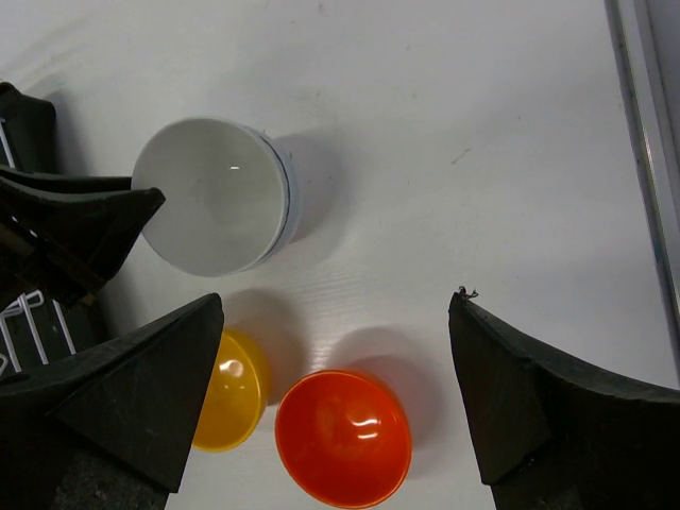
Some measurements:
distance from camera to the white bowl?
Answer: about 35.7 cm
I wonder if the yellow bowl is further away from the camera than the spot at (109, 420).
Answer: yes
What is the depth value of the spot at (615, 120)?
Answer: about 30.6 cm
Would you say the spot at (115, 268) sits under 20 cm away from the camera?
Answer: no
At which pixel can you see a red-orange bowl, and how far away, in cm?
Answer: (342, 438), 35.8 cm
